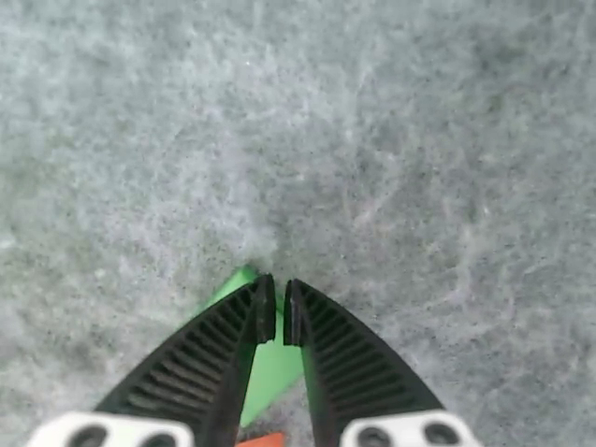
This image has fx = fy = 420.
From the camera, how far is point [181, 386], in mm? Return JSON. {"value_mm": 87}
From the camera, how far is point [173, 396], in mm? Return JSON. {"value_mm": 85}
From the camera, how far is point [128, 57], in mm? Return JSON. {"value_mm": 117}
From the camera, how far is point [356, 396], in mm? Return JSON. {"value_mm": 84}
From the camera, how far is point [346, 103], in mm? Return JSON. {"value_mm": 119}
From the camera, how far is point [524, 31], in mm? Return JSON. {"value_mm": 116}
